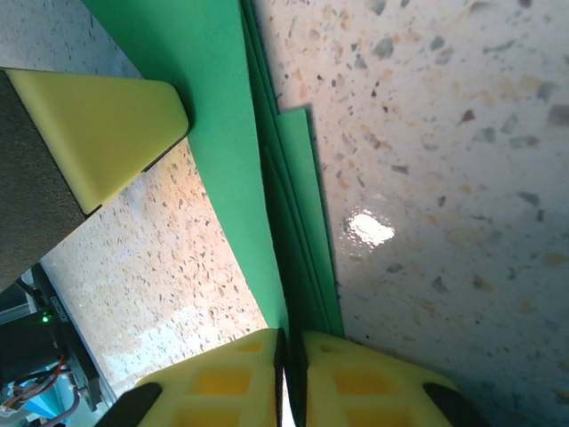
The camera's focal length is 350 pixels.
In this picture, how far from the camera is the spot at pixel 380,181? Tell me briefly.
The spot at pixel 380,181 sits 0.067m from the camera.
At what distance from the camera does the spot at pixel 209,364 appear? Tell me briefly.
The camera sees the spot at pixel 209,364 at a depth of 0.069m.
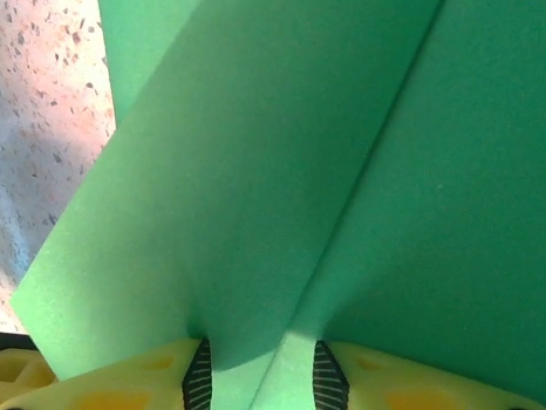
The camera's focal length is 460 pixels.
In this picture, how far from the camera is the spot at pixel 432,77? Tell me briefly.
The spot at pixel 432,77 sits 0.062m from the camera.
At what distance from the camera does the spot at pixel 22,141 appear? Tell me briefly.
The camera sees the spot at pixel 22,141 at a depth of 0.146m.
